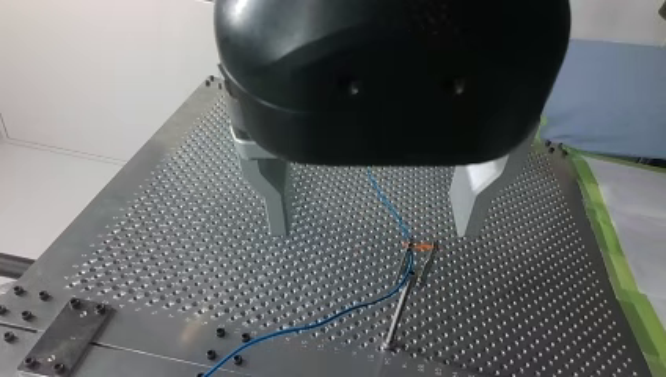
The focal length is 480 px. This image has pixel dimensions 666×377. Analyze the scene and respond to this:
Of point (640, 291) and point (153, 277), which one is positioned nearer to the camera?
point (153, 277)

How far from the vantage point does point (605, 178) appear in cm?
98.6

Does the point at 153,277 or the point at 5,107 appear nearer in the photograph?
the point at 153,277

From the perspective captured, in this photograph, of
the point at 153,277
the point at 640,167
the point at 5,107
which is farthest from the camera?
the point at 5,107

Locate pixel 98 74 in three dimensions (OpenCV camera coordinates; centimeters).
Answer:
(-83.8, -45.0, 167.3)

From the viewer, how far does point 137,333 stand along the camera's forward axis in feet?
1.77

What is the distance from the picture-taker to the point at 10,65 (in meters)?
1.70

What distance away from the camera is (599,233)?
0.83 metres

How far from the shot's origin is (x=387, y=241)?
28.69 inches

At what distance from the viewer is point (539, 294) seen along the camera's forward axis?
2.244 ft

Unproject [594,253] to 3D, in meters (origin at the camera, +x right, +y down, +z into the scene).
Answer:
(0.415, 0.082, 0.777)

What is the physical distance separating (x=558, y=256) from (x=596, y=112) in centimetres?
58.4

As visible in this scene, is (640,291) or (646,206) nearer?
(640,291)

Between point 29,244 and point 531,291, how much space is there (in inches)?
60.98

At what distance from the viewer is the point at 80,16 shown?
1.55m

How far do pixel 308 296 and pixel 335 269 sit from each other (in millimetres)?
64

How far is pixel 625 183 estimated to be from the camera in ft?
3.22

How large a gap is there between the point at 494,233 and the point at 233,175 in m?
0.44

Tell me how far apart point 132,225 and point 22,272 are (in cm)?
14.5

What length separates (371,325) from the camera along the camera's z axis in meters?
0.60

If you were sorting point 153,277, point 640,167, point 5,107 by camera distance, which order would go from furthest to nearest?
point 5,107 > point 640,167 > point 153,277

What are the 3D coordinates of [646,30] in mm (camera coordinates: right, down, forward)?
(888, -499, 1376)

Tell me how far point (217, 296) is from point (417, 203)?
0.38 meters
